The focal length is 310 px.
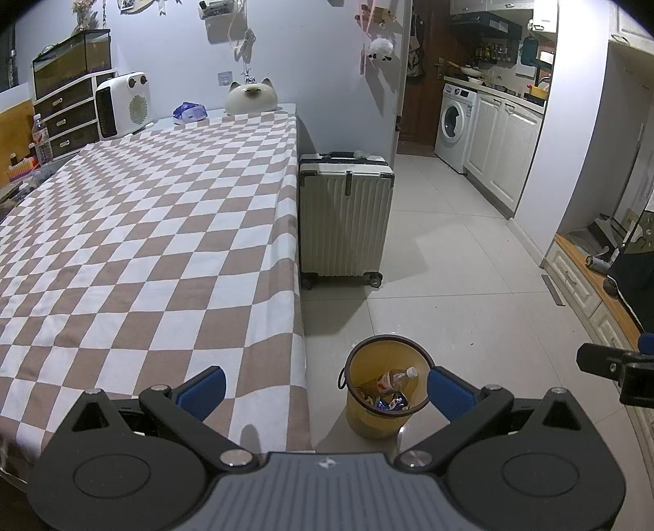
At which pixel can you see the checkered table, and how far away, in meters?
(143,225), 0.343 meters

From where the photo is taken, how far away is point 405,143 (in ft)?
10.21

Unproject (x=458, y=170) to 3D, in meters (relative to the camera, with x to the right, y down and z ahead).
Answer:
(1.277, -1.246, 2.592)

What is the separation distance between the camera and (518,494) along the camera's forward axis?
42 millimetres

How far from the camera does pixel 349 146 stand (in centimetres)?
116.0

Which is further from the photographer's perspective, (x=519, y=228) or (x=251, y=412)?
(x=519, y=228)

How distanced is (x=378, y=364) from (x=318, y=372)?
0.26m

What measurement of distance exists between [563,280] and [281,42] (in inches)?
73.48

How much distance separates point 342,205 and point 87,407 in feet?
3.66

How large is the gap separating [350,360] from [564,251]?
1.50 m

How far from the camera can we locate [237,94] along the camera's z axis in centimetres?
80.3

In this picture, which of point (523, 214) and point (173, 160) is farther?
point (523, 214)

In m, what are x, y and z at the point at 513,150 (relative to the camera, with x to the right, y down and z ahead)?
(1.355, -1.080, 1.723)

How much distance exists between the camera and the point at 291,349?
0.21m

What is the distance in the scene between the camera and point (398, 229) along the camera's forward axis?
5.853 feet

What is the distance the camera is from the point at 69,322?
0.22 meters

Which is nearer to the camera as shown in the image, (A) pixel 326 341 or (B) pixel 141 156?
(B) pixel 141 156

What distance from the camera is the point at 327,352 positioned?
3.759 ft
